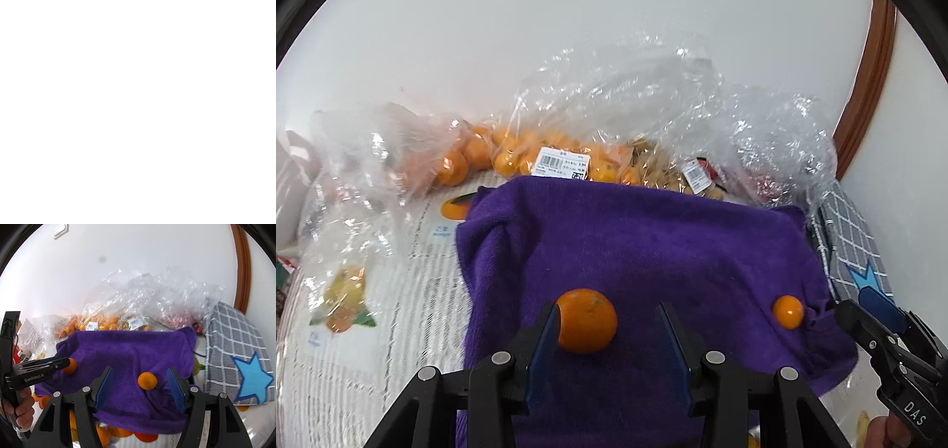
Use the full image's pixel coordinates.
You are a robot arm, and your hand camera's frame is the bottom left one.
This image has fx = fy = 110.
When you look at this photo, can you tell me which of the two, the point at column 207, row 292 or the smaller orange at column 147, row 381, is positioned farther away from the camera that took it? the point at column 207, row 292
What's the as-the-crow-flies distance from the smaller orange at column 147, row 381 to the point at column 211, row 386? 116 millimeters
Okay, the point at column 211, row 386 versus the point at column 199, row 287: which one's closer to the camera? the point at column 211, row 386
Along the camera's optical axis, how much farther is the point at column 79, row 332 than the point at column 133, row 431? 181 millimeters
Distance from the point at column 196, row 285 to the point at column 89, row 315? 368 millimeters
Checking: how far is the point at column 196, row 285 from my camera right now? 202 millimeters
Depth of the point at column 89, row 315 from the viewer? 364 millimeters
